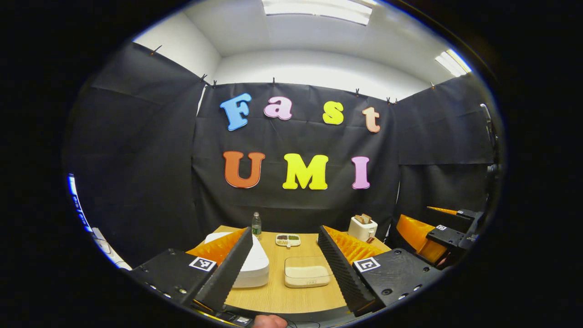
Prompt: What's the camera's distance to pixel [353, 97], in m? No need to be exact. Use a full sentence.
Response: In this image, the depth of pixel [353, 97] is roughly 1.07 metres.

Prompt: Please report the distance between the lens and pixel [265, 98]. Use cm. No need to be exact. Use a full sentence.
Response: Looking through the camera, pixel [265, 98] is about 102 centimetres away.

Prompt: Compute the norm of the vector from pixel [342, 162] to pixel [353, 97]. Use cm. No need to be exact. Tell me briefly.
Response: Straight-line distance, pixel [342, 162] to pixel [353, 97]: 68 centimetres.

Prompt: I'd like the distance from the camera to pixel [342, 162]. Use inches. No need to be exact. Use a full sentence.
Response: The camera is separated from pixel [342, 162] by 42 inches.

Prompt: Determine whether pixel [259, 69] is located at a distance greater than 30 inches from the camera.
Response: yes

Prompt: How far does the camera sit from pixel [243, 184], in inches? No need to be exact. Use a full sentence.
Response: Pixel [243, 184] sits 40 inches from the camera.

